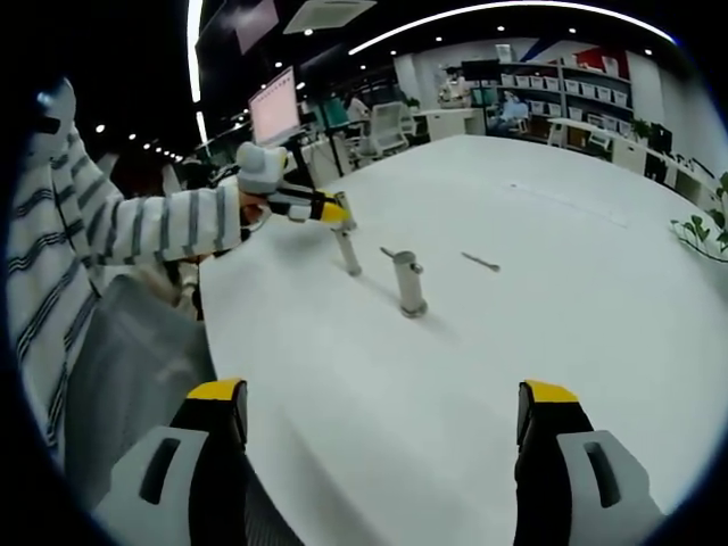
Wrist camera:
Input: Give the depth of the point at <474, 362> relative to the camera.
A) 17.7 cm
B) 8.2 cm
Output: A
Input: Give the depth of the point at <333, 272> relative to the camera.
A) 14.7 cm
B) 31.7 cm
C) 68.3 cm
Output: B
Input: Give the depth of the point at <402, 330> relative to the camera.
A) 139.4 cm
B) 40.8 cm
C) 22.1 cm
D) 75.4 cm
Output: C
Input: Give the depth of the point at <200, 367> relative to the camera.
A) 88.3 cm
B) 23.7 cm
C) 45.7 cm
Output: B
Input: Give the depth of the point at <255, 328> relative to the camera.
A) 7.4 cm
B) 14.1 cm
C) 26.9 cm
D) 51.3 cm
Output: C
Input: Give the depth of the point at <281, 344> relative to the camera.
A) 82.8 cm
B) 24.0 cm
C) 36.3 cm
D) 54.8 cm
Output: B
